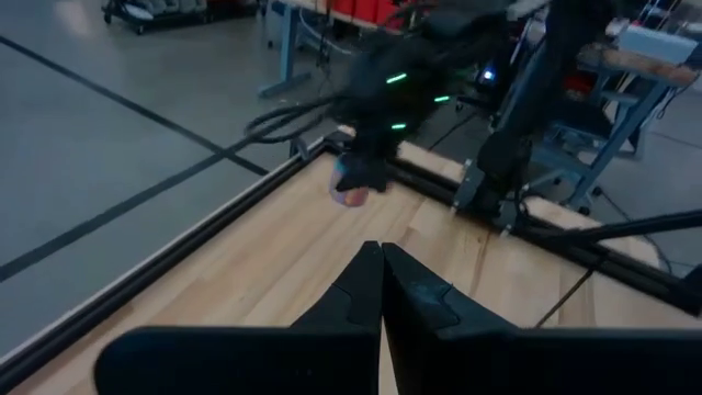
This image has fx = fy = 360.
Compare the spot at (223, 375) with the spot at (204, 110): which one is closer to the camera?
(a) the spot at (204, 110)
(b) the spot at (223, 375)
b
Compare the spot at (122, 57) with the spot at (568, 173): which one is closer to the camera?
(a) the spot at (122, 57)
(b) the spot at (568, 173)
b
Compare the spot at (664, 227) with the spot at (667, 72): which one is closer to the camera?
(a) the spot at (667, 72)
(b) the spot at (664, 227)
b
From the camera, how far is the spot at (292, 283)?
(a) 0.52 meters
(b) 0.92 meters
a
How far would I have to move to get from the spot at (223, 375) to the spot at (568, 173) in a straight line?
(a) 1.51 meters
(b) 2.73 meters
b
How far is the spot at (664, 227) away from the spot at (667, 72)?
(a) 0.87 meters
(b) 1.76 meters
b
